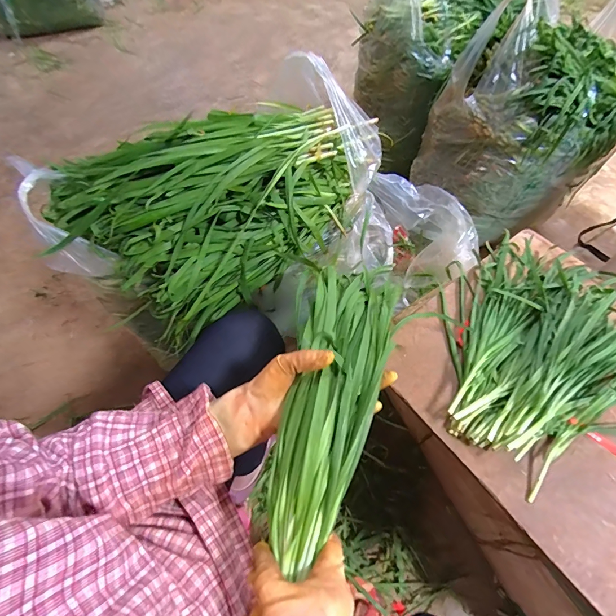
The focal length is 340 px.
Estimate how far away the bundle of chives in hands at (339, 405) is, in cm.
38.5
